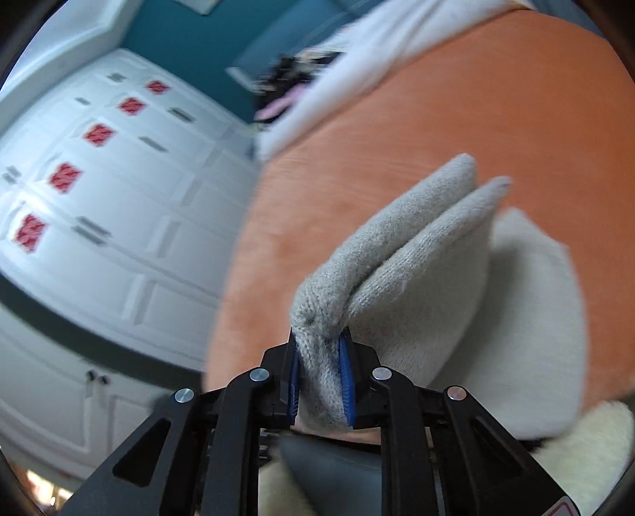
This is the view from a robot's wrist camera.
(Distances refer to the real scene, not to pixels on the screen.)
Quick check: how far is point (x=440, y=110) from point (x=114, y=232)? Tell me briefly.
About 1611 millimeters.

Give me the direct distance from point (x=126, y=197) to point (x=136, y=211). Tell me briefly.
Somewhere around 121 millimeters.

How far apart, point to point, are point (x=188, y=209) and point (x=110, y=218)? Tell me briefly.
Estimated: 553 millimeters.

farther from camera: point (x=136, y=211) than point (x=188, y=209)? Yes or no?
no

